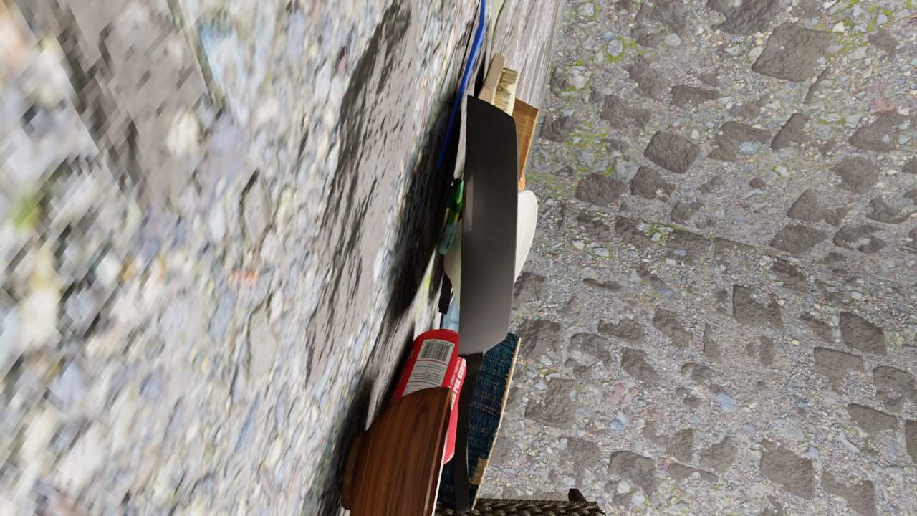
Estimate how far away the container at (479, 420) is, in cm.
80.9
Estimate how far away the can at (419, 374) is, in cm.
65.1
